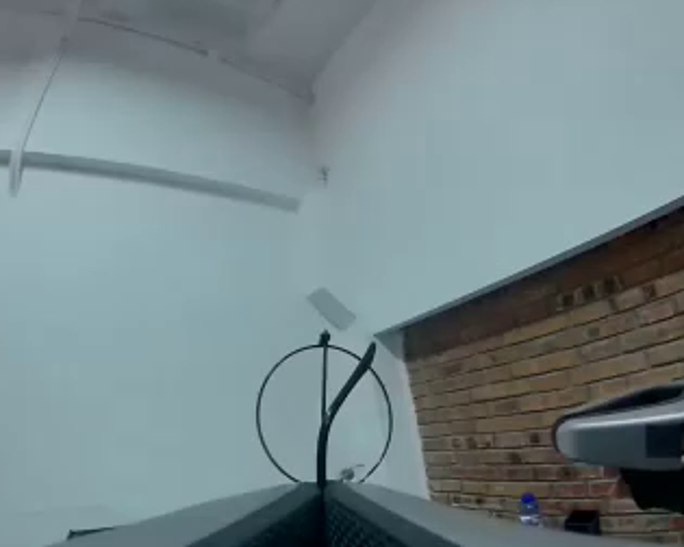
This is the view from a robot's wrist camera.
How far off is point (474, 348) from point (200, 194)? Answer in meters. Round it. Number only.

1.4

From the camera's point of view, which is nearer: point (192, 344) or point (87, 456)?

point (87, 456)

From this vantage point, how far off is point (170, 150)? Answer in meters. Round it. Number only.

1.5

